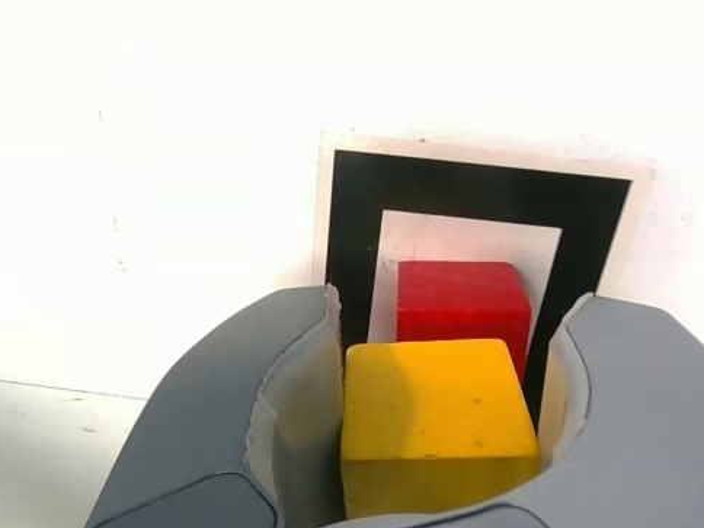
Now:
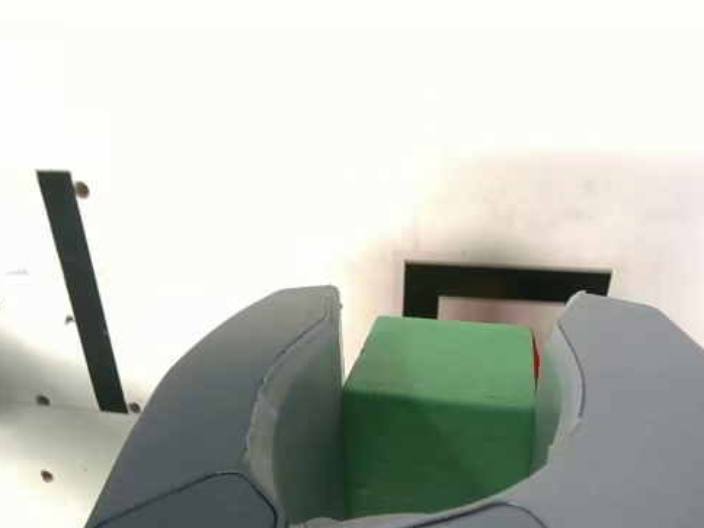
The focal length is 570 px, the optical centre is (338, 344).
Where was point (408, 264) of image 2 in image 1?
[339, 153]
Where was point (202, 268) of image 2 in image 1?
[30, 149]
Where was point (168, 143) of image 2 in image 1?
out of view
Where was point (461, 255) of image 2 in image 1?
[420, 144]
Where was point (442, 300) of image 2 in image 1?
[388, 215]
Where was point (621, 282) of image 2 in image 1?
[644, 194]
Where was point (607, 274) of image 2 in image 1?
[625, 181]
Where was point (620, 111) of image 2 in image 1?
out of view
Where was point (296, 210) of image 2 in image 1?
[171, 56]
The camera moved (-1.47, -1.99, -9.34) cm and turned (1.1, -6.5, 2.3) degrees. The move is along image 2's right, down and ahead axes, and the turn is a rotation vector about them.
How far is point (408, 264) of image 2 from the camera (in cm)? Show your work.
In image 1: (339, 153)
Lens distortion: small
Corrected for the turn = (339, 153) rotated by (-1.1, 6.5, -2.3) degrees = (396, 163)
Disparity in y = 163 - 264 = -101 px
Pixels from centre = 163 - 344 = -181 px
Depth = (focal length × move down - pixels from centre × move ahead) / disparity = (570 × (-1.99) - (-181) × (-9.34)) / (-101) = (-1134.3 - 1690.54) / (-101) = -2824.84 / (-101) = 28.0 cm
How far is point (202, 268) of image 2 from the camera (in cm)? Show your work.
In image 1: (30, 149)
Lens distortion: small
Corrected for the turn = (30, 149) rotated by (-1.1, 6.5, -2.3) degrees = (104, 182)
Disparity in x = 104 - 202 = -98 px
Pixels from centre = 104 - 338 = -234 px
Depth = (focal length × move right - pixels from centre × move ahead) / disparity = (570 × (-1.47) - (-234) × (-9.34)) / (-98) = (-837.9 - 2185.56) / (-98) = -3023.46 / (-98) = 30.9 cm
